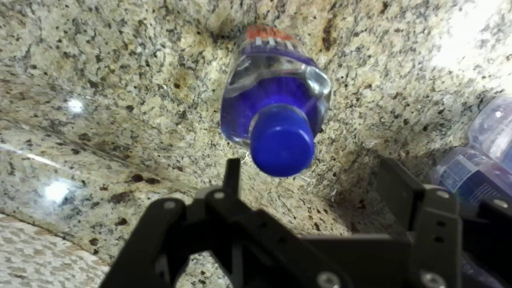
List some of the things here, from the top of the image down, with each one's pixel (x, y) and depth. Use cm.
1. bottle with blue cap: [275, 103]; 15.1 cm
2. clear plastic bottle: [490, 133]; 30.6 cm
3. clear plastic bottle: [466, 172]; 30.8 cm

